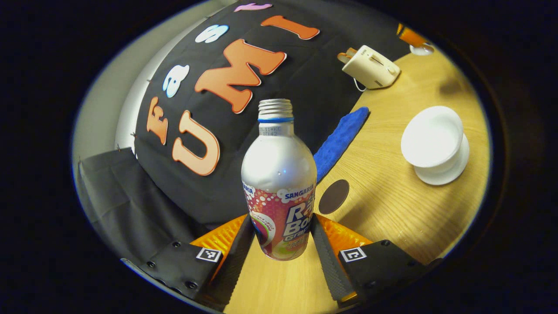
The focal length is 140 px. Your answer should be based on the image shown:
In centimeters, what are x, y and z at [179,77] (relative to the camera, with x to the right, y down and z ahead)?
(-52.4, -48.9, 46.8)

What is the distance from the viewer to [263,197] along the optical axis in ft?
0.291

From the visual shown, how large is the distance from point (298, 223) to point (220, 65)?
70.2 cm

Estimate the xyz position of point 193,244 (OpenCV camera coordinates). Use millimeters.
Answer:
(-63, 71, 70)

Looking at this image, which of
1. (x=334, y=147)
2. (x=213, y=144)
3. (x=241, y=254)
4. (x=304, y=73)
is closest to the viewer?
(x=241, y=254)

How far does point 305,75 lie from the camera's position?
0.464 meters

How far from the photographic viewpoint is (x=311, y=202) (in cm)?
10.3

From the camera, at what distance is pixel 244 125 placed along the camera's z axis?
52.8 centimetres

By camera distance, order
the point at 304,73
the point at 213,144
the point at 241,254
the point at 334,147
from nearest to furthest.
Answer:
the point at 241,254, the point at 334,147, the point at 304,73, the point at 213,144

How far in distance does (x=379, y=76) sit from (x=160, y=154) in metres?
1.128

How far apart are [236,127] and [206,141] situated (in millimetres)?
165

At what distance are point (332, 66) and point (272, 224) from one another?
64.1cm

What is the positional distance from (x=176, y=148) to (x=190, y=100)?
0.294 meters

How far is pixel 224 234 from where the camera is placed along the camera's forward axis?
0.091m

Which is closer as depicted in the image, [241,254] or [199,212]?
[241,254]

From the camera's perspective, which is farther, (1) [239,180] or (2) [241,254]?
(1) [239,180]

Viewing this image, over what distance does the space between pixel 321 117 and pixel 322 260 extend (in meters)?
0.535

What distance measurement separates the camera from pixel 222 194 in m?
0.641

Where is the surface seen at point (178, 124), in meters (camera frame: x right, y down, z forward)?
(-0.519, -0.201, 0.560)

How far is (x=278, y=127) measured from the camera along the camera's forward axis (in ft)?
0.290

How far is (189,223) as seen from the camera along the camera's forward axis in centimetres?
66.3

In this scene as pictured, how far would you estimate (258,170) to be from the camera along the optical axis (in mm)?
86

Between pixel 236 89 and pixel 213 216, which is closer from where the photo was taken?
pixel 236 89
